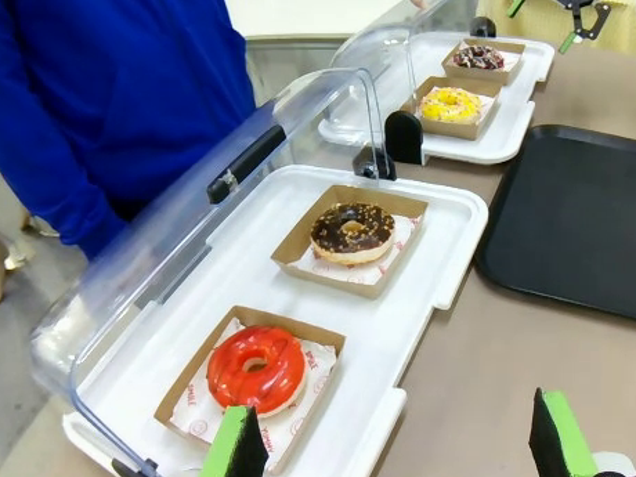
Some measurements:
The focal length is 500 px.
[request] A curtain drawn across the picture starting from the right side would cover which first, the yellow donut at (448, 105) or the red donut at (257, 368)?
[reply] the yellow donut
[request] To tow the yellow donut at (448, 105) farther from the red donut at (257, 368), which way should the robot drag it, left or right?
[reply] right
[request] If this photo were rotated 180 degrees, which would then sit nearer the bottom edge, the chocolate donut at (350, 234) or the red donut at (257, 368)?
[reply] the chocolate donut
[request] If the camera's near clipping plane were pushed steadily outward, which of the yellow donut at (448, 105) or the red donut at (257, 368) would get clipped first?
[reply] the red donut
